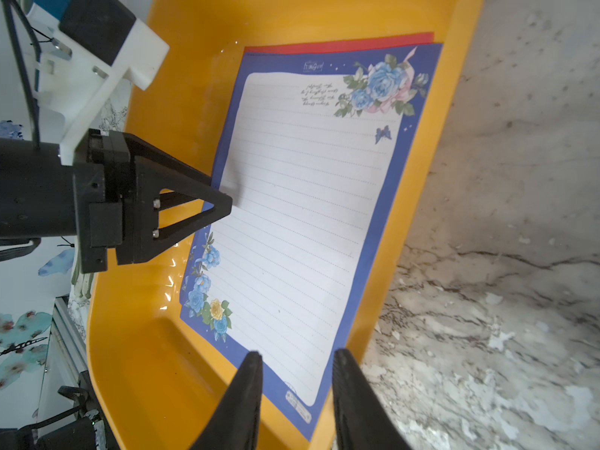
Query: Point (x=211, y=433) vs point (x=491, y=139): is the first one farther from the camera?
Result: no
Query: How far back from the lens is point (x=1, y=164)?
Result: 4.6 inches, roughly.
Query: Report the depth value at point (x=95, y=302).
Result: About 9.2 inches from the camera.
Query: Camera-to-point (x=206, y=224) range?
Result: I'd say 7.6 inches.
Query: Compute the depth of point (x=54, y=341) in camera coordinates.
Result: The camera is 19.6 inches from point (x=54, y=341).
Query: What's the range from the camera to point (x=280, y=311)?
Result: 7.7 inches.
